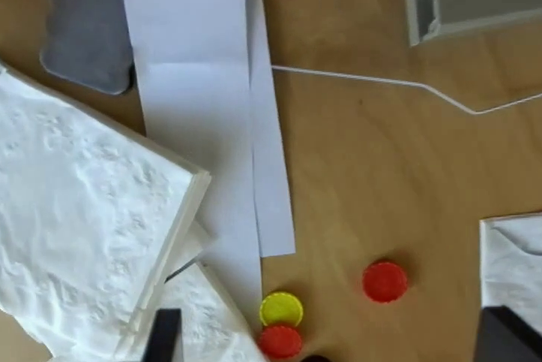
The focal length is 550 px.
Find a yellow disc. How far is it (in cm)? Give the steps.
Pixel: (280, 309)
Edges: (260, 309), (303, 309)
Apparent size = 303 - 260 = 43 px
Actual size ~ 3.1 cm
Distance from the camera = focal length * actual size / apparent size = 550 * 3.1 / 43 = 39.7 cm
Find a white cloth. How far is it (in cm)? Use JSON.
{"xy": [67, 200], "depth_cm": 37.8}
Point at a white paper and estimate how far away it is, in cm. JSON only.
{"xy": [273, 205], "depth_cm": 38.2}
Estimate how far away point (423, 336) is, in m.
0.40
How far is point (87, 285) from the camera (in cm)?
38.9
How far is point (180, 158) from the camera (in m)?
0.37
